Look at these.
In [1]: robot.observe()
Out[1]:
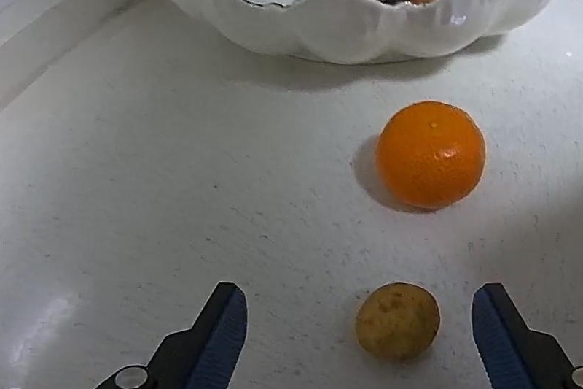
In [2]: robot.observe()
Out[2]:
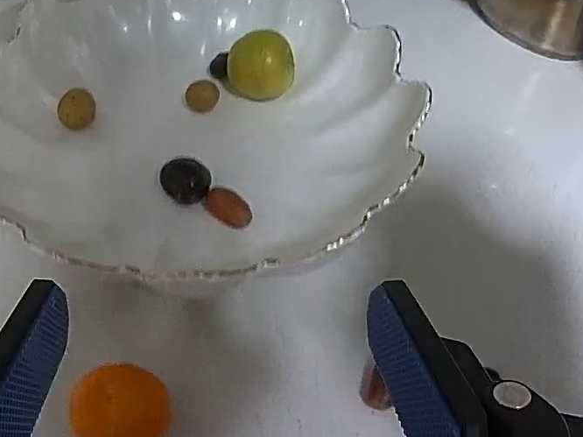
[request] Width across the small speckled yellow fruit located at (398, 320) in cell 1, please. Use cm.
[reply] Approx. 2.7 centimeters
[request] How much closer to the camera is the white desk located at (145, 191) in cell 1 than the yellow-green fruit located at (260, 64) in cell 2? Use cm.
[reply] 15.7 centimeters
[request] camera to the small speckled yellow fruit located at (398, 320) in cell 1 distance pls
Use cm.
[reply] Approx. 13.2 centimeters
